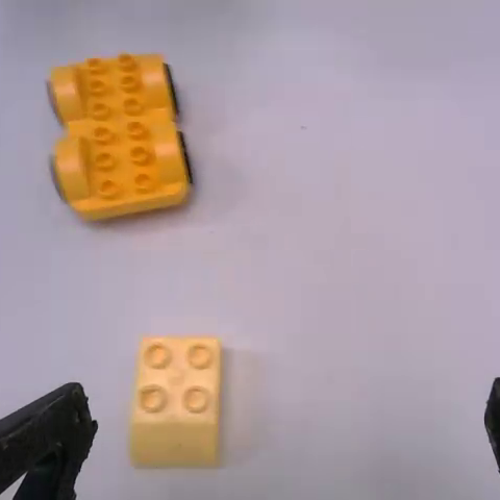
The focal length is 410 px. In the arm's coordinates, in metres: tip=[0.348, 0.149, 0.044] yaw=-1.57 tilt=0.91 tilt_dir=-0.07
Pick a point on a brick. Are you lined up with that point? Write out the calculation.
Brick: at (176, 407)
Spot straight below the gripper: (270, 427)
Error right in the picture: about -0.036 m
Error up in the picture: about 0.005 m
Picture right, in the arm's axes = (cos(yaw), sin(yaw)) = (cos(-1.57), sin(-1.57)) = (0.001, -1.000)
Picture up, in the arm's axes = (-sin(yaw), cos(yaw)) = (1.000, 0.001)
Move = error right * picture right + error up * picture up = -0.036 * (0.001, -1.000) + 0.005 * (1.000, 0.001) = (0.005, 0.036) m
Goal = tip + move = (0.348, 0.149) + (0.005, 0.036) = (0.353, 0.185) m
Distance to move = sqrt(0.005^2 + 0.036^2) = 0.036 m
Lined up (within 0.02 m)? 0.036 >= 0.02, so no
